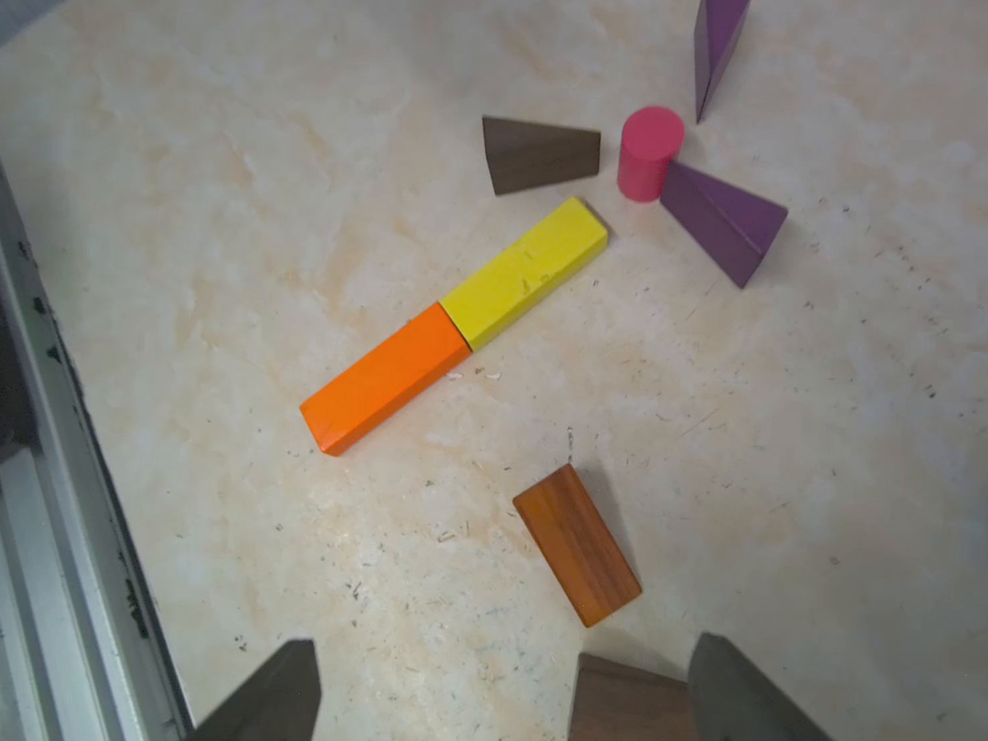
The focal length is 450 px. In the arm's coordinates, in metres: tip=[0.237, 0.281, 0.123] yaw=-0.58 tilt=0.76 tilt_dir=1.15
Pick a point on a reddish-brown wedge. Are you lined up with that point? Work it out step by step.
Reddish-brown wedge: pixel (577, 553)
Where the gripper would land if lowered vertically: (549, 587)
Offset right in the image ≈ 0.013 m
Offset up in the image ≈ 0.015 m
Image right, in the arm's axes = (cos(yaw), sin(yaw)) = (cos(-0.58), sin(-0.58)) = (0.836, -0.548)
Image up, in the arm's axes = (-sin(yaw), cos(yaw)) = (0.548, 0.836)
Move = offset right × image right + offset up × image up = 0.013 × (0.836, -0.548) + 0.015 × (0.548, 0.836) = (0.019, 0.005) m
Target = tip + move = (0.237, 0.281) + (0.019, 0.005) = (0.256, 0.286) m
Length of the move = √(0.019² + 0.005²) = 0.01965 m
Lined up (within 0.02 m)? 0.01965 < 0.02, so yes
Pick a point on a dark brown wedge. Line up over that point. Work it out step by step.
Dark brown wedge: pixel (629, 718)
Where the gripper would land if lowered vertically: (549, 587)
Offset right in the image ≈ 0.031 m
Offset up in the image ≈ -0.040 m
Image right, in the arm's axes = (cos(yaw), sin(yaw)) = (cos(-0.58), sin(-0.58)) = (0.836, -0.548)
Image up, in the arm's axes = (-sin(yaw), cos(yaw)) = (0.548, 0.836)
Move = offset right × image right + offset up × image up = 0.031 × (0.836, -0.548) + (-0.040) × (0.548, 0.836) = (0.004, -0.050) m
Target = tip + move = (0.237, 0.281) + (0.004, -0.050) = (0.241, 0.231) m
Length of the move = √(0.004² + (-0.050)²) = 0.050 m
Lined up to begin with (within 0.02 m)? 0.050 ≥ 0.02, so no
